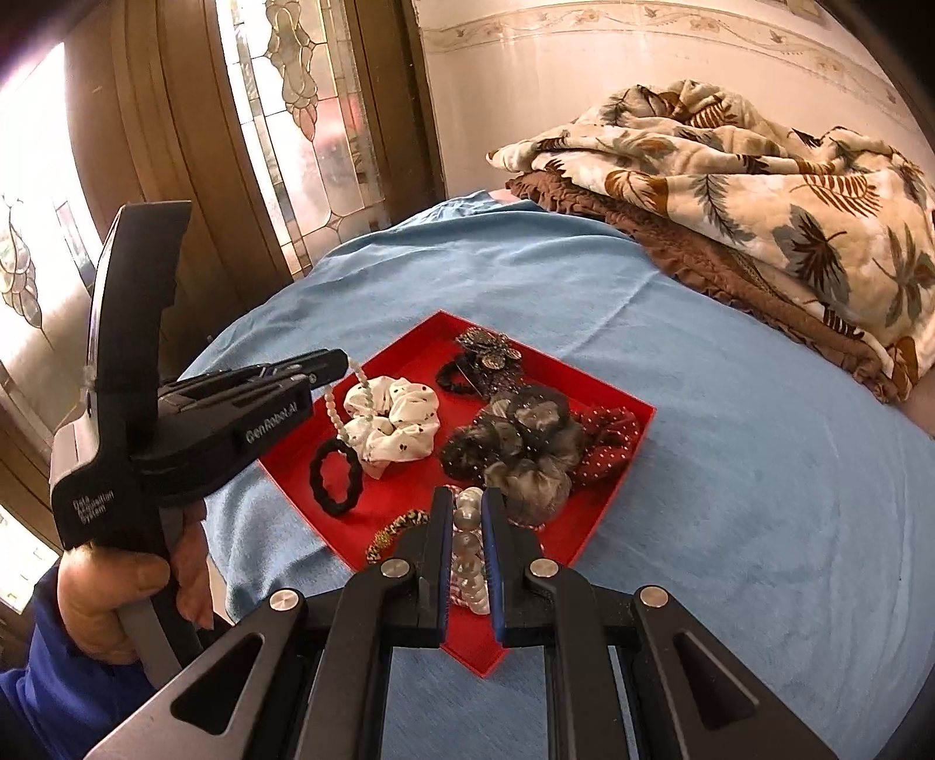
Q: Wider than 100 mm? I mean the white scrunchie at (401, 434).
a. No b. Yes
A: a. No
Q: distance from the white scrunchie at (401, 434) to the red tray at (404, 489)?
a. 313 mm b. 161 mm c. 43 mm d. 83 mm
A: c. 43 mm
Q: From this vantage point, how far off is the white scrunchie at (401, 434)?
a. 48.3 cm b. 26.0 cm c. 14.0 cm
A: b. 26.0 cm
